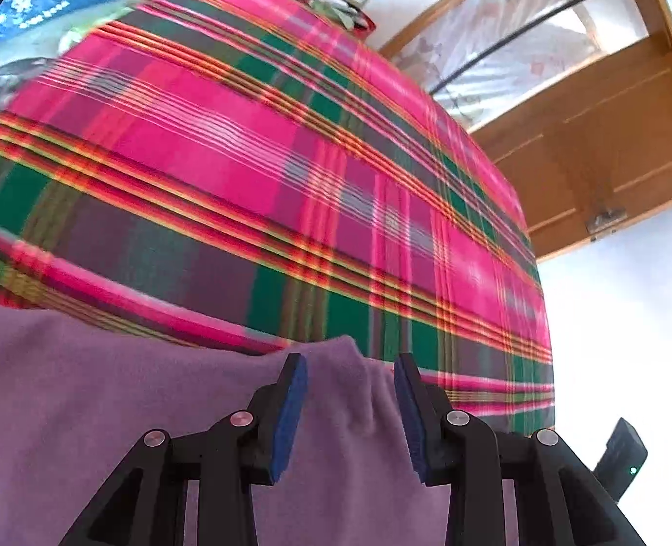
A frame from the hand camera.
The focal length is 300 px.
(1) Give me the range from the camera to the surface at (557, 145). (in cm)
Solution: Approx. 103 centimetres
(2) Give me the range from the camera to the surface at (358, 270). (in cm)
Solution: Approx. 21 centimetres
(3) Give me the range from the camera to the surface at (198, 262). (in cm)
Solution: Approx. 14 centimetres
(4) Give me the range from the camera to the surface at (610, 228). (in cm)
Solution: Approx. 73 centimetres
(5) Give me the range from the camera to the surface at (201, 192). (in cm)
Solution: Approx. 16 centimetres
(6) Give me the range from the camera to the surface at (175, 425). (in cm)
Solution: Approx. 10 centimetres
